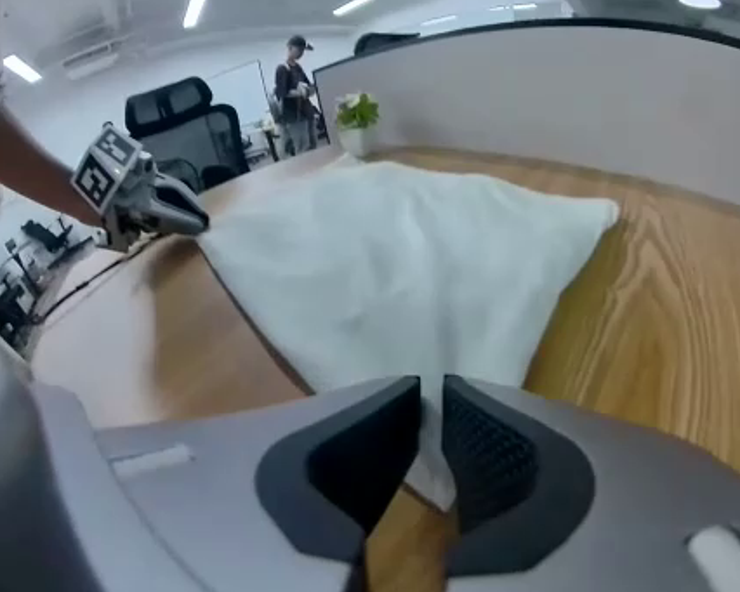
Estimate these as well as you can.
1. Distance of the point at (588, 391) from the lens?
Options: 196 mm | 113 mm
113 mm
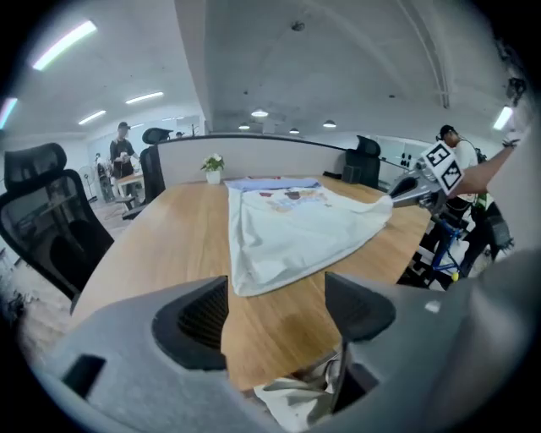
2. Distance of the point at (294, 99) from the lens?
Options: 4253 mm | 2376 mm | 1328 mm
4253 mm
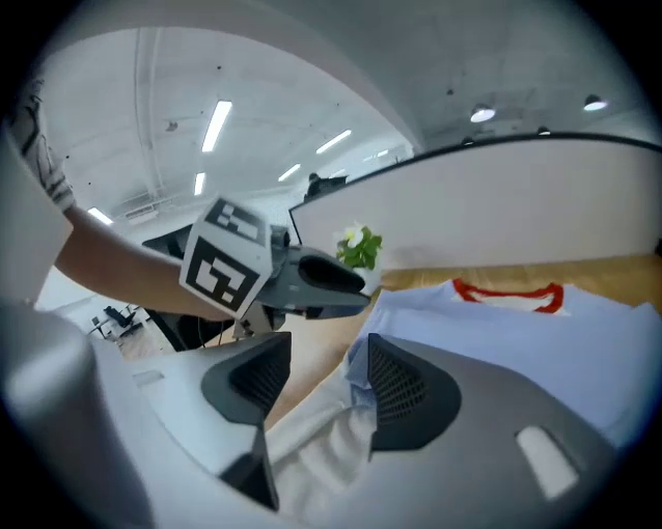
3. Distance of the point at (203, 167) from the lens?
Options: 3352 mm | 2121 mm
3352 mm
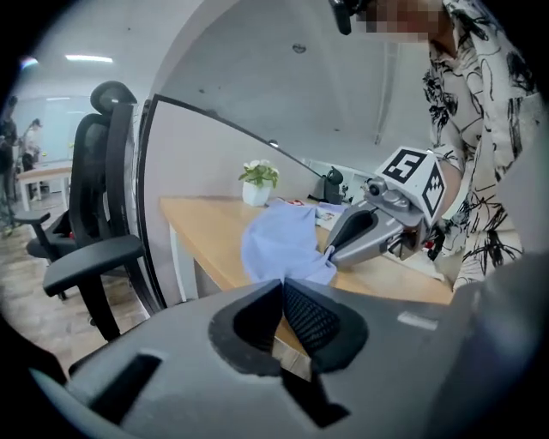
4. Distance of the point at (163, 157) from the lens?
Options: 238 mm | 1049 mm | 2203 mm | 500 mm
238 mm
